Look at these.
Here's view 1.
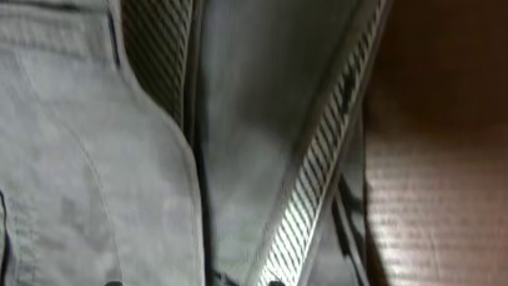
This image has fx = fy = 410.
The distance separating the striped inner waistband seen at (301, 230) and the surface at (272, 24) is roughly 6.0 centimetres.
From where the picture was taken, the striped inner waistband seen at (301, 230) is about 12.4 centimetres away.
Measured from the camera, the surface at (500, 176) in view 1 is 11.6 centimetres away.
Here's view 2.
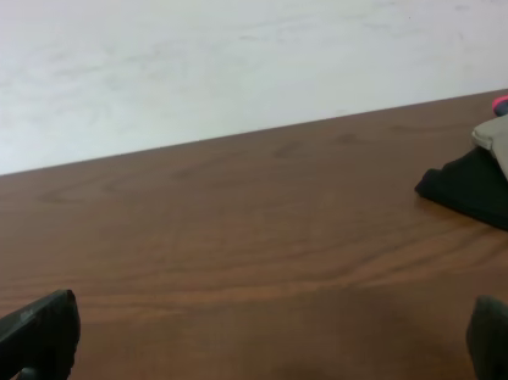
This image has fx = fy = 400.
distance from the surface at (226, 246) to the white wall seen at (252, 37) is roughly 30.2 centimetres
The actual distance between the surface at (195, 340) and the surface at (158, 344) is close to 3.1 centimetres.
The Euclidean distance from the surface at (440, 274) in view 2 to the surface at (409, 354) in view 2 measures 7.9 centimetres.
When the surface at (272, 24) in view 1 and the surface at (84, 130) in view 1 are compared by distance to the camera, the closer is the surface at (272, 24) in view 1.
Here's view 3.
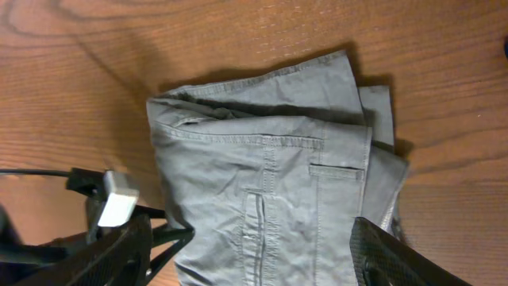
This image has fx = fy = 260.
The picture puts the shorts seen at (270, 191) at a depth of 26.9 centimetres.
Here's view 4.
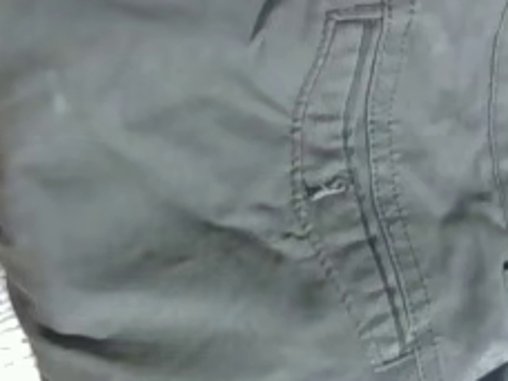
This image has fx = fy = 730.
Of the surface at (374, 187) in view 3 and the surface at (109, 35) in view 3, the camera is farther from the surface at (109, 35) in view 3.
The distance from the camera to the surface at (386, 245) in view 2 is 34.8 centimetres.
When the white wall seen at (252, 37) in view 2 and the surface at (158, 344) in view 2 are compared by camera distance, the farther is the white wall seen at (252, 37) in view 2.
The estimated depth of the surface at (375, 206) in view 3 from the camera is 23.5 centimetres.
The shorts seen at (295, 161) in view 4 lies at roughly 25.2 centimetres from the camera.
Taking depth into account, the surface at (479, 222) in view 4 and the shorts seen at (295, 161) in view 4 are 9.1 centimetres apart.
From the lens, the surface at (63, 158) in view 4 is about 22.4 centimetres away.
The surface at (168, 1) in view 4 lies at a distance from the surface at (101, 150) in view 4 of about 5.1 centimetres.
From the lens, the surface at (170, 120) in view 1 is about 12.1 centimetres away.
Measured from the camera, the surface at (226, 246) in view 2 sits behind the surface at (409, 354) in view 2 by 13.5 centimetres.
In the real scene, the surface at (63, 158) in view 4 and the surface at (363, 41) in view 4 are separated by 10.9 centimetres, point to point.
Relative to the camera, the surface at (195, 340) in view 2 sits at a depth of 30.5 centimetres.
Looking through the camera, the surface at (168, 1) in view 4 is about 22.2 centimetres away.
